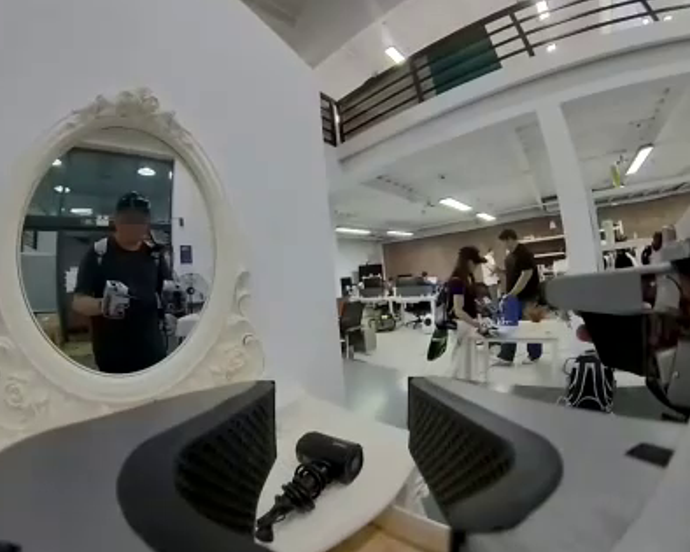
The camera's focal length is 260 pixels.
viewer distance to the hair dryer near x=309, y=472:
0.41 metres
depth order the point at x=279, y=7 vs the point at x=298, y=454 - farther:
The point at x=279, y=7
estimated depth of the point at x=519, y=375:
2.42 metres
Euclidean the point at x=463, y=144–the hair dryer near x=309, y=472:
3.17 metres
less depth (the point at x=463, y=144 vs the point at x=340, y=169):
The point at x=463, y=144
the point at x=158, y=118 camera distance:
0.49 metres
